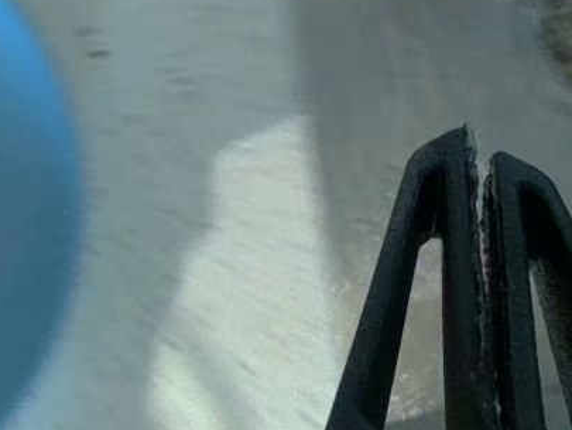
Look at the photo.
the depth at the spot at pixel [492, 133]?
563 mm
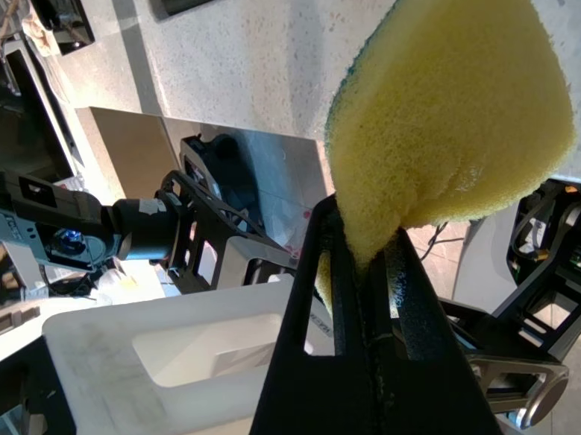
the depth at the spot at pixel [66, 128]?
1445 mm
